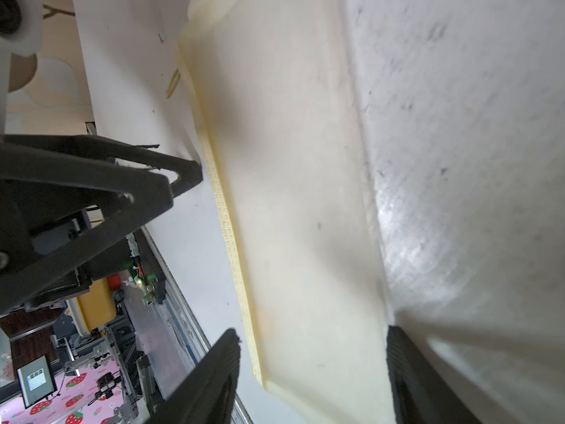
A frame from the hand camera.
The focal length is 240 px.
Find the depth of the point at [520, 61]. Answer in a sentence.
The point at [520, 61] sits about 0.049 m away.

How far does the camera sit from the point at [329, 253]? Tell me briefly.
Depth: 0.109 m.

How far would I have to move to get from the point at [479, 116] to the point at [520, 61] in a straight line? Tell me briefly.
0.013 m

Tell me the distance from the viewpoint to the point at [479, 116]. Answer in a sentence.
That's 0.057 m.

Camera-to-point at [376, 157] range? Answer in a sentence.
It's about 0.081 m away.

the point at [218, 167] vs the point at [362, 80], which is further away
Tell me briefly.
Looks like the point at [218, 167].

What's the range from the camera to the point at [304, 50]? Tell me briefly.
About 0.089 m.

